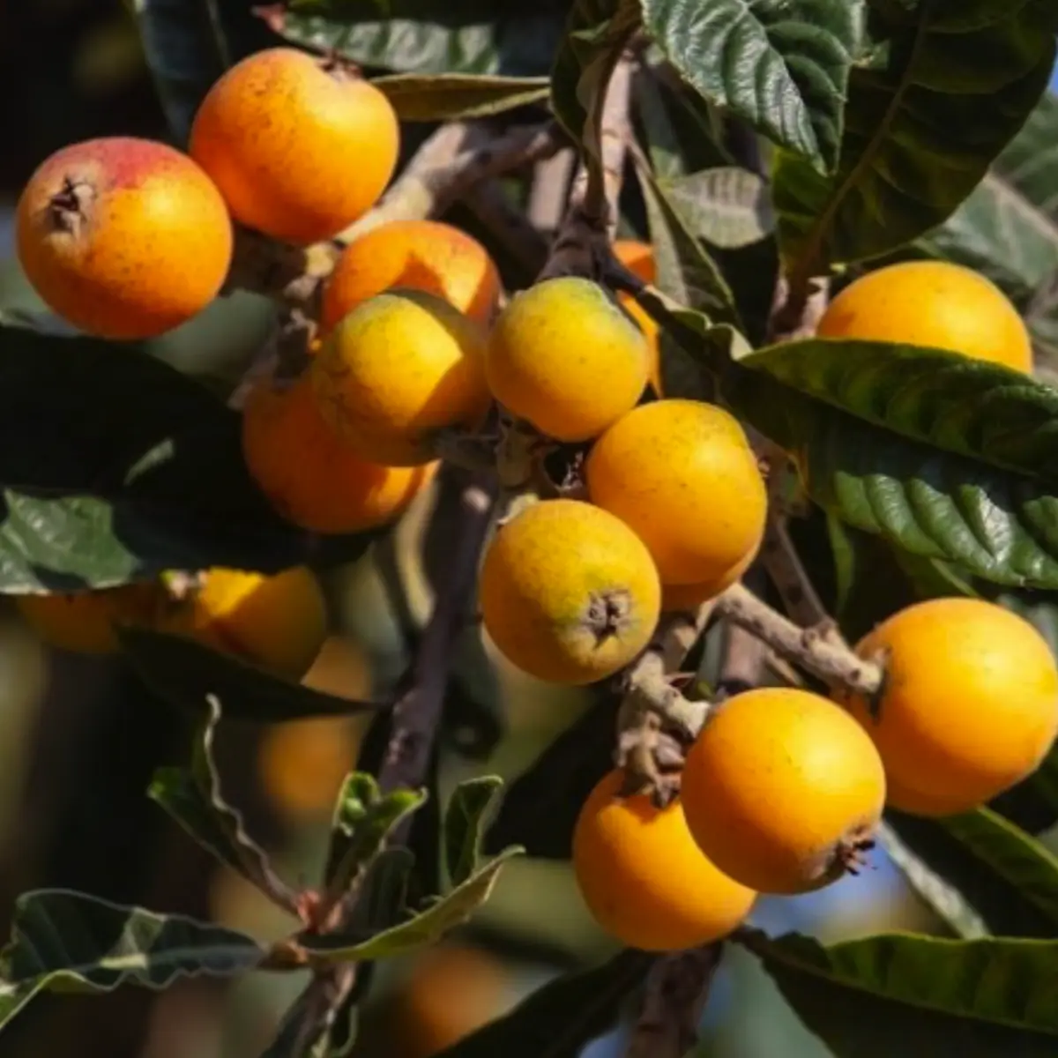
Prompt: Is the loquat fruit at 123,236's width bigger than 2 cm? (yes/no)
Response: Yes.

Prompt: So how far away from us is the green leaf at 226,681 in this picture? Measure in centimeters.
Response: 64.6

